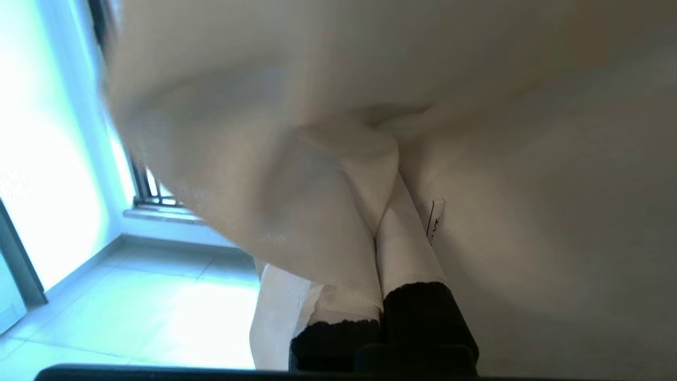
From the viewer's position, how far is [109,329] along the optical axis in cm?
174.0

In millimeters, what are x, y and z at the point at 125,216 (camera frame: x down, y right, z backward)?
(149, -1450, -2264)

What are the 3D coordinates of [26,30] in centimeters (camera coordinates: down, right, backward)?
(-80.2, -153.9, -163.7)

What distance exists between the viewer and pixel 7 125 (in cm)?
160.6

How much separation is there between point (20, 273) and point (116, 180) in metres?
0.681

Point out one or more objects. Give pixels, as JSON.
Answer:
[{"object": "small white tag", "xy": [435, 219]}]

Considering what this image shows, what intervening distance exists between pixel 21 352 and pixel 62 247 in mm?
561

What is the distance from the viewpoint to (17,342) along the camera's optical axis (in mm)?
1661

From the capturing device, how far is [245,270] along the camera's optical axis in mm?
2176

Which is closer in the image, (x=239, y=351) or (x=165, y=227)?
(x=239, y=351)

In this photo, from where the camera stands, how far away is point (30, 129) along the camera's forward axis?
5.600 ft

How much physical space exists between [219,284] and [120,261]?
733mm

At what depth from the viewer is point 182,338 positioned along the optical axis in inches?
67.35

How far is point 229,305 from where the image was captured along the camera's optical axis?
6.305ft

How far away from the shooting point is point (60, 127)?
1.846 metres

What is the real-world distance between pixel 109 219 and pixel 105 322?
74.0cm
